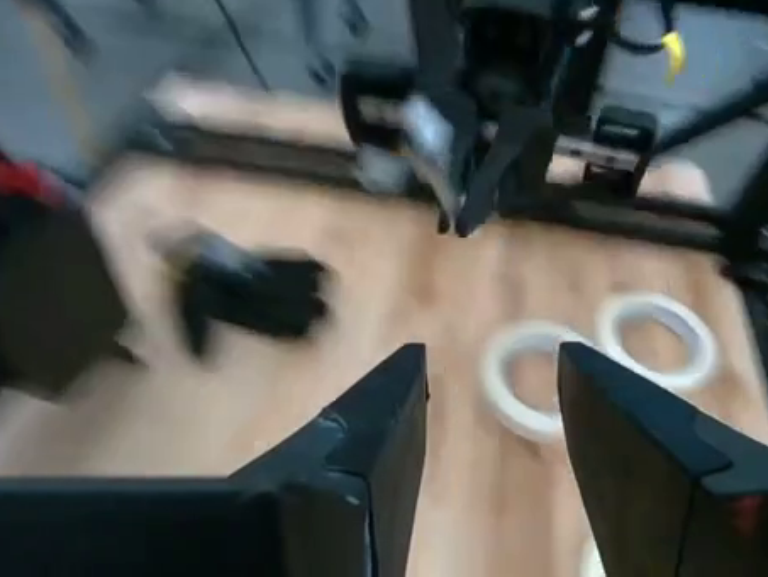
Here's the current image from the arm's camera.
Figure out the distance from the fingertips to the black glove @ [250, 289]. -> The black glove @ [250, 289] is 42.7 cm away.
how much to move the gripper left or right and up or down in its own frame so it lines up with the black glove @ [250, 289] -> The gripper should go 19.0 cm to the left and 12.3 cm down.
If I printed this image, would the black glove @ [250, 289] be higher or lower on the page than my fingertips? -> In the image, the black glove @ [250, 289] appears higher than the fingertips.
